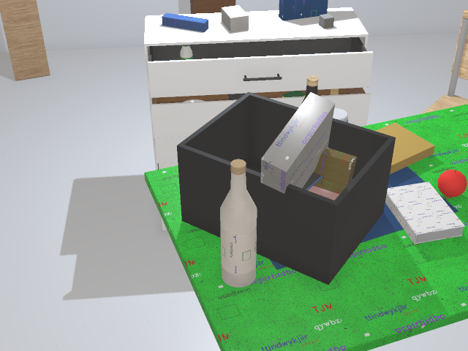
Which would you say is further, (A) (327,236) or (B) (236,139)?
(B) (236,139)

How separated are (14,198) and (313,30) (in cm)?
158.4

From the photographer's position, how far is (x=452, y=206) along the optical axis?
165.4 centimetres

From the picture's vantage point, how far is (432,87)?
396.1 centimetres

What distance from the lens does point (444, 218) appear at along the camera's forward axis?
1.57 metres

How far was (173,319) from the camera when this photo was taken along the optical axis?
248.6 centimetres

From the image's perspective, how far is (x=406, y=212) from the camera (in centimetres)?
158.9

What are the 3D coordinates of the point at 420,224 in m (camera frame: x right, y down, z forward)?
(0.440, 0.115, 1.553)

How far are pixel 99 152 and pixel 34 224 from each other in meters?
0.61

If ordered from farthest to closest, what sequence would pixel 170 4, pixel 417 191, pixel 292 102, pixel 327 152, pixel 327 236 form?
pixel 170 4 > pixel 292 102 > pixel 417 191 > pixel 327 152 > pixel 327 236

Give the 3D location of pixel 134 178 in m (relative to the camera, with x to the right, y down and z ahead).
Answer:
(-0.488, 0.016, 3.220)

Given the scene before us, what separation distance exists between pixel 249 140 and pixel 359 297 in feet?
1.79

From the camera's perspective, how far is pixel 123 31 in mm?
4387

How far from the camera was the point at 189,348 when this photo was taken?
7.785 feet

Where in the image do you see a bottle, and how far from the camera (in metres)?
[238, 231], 1.338 metres

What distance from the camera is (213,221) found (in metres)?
1.55

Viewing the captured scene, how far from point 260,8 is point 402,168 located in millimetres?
2827
